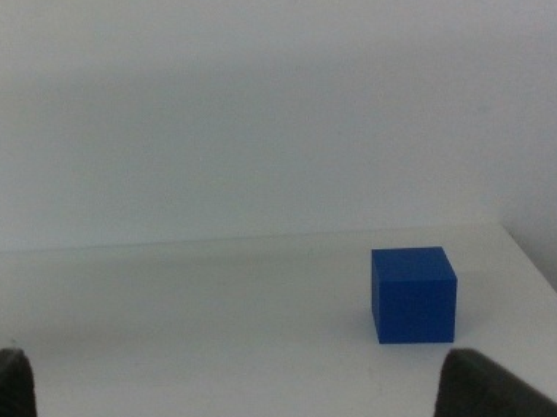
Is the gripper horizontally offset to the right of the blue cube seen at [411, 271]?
no
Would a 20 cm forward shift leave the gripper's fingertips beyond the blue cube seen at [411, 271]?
no
